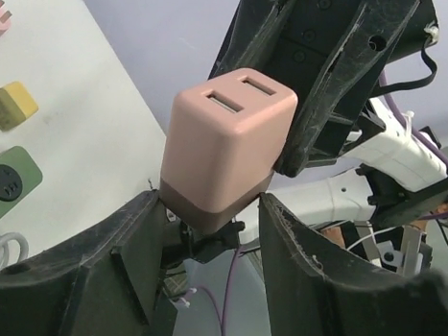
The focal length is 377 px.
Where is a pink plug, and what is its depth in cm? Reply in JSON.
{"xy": [226, 147], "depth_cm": 10.4}
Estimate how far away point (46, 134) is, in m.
0.464
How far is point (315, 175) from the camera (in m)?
0.795
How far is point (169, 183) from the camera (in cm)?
12.6
